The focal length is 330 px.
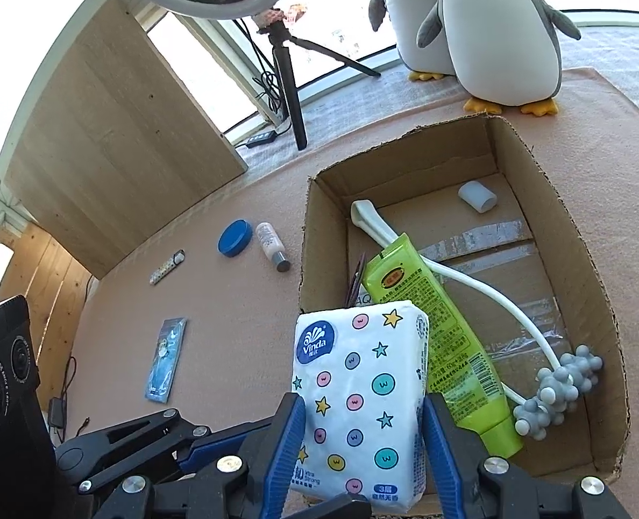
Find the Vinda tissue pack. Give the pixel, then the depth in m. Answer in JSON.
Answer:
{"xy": [360, 400], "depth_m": 0.103}

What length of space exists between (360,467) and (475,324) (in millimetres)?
147

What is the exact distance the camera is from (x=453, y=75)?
0.40 metres

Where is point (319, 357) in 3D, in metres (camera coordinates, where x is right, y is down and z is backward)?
(0.000, 0.036, -0.119)

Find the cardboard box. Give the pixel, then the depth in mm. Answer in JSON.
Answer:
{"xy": [597, 286], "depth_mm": 121}

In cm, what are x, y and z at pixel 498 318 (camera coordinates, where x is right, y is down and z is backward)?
(11.9, 3.7, -19.6)

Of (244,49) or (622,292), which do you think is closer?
(622,292)

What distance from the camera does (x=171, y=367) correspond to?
361 mm

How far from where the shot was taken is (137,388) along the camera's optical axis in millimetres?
394

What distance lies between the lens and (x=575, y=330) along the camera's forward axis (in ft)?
0.49

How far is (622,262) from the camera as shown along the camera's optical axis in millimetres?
164

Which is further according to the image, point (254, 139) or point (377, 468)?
point (254, 139)

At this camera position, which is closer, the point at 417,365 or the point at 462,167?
the point at 417,365

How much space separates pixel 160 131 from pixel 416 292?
1.621ft

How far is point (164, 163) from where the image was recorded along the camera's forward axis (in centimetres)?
52.4

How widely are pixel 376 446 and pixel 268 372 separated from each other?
20.3 cm

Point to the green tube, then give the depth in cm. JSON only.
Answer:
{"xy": [441, 340], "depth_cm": 17.9}

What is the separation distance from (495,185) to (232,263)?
0.30m

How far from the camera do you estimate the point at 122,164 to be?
0.52 meters

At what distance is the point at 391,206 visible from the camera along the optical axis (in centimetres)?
30.1
